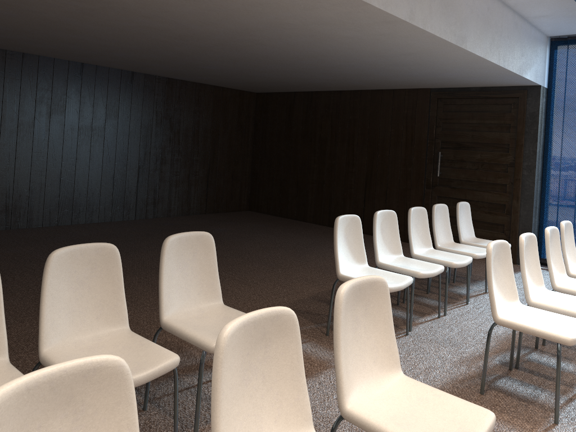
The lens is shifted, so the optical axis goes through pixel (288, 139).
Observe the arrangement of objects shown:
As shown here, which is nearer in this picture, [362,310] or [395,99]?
[362,310]

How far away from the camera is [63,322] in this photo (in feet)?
7.36

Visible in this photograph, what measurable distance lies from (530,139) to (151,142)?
5.90 metres

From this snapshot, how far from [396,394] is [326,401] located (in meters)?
0.93

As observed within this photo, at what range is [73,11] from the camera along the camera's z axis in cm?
427

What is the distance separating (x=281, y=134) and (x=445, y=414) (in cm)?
799

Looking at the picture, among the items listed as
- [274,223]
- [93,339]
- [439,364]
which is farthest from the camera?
[274,223]

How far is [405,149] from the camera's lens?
7933 mm

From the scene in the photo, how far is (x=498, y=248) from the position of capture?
325 cm

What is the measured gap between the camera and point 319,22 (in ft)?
13.3

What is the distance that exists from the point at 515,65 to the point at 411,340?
3.62 metres

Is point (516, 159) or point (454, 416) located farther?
point (516, 159)

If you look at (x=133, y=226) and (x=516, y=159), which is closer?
(x=516, y=159)

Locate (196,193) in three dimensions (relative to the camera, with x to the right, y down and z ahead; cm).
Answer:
(-172, 101, 920)

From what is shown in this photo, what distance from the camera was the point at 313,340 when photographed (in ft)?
12.0

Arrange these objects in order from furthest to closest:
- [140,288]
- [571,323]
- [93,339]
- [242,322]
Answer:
[140,288]
[571,323]
[93,339]
[242,322]

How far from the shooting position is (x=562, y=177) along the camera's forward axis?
6.62 meters

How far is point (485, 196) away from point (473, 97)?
1450 millimetres

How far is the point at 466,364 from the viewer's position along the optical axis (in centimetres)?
342

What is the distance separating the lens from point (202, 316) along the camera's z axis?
273 centimetres

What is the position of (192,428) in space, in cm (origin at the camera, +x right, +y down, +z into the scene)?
(-48, 143, 245)

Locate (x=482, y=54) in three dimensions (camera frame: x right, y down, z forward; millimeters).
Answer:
(1990, -871, 5048)

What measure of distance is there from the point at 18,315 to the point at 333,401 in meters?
2.51
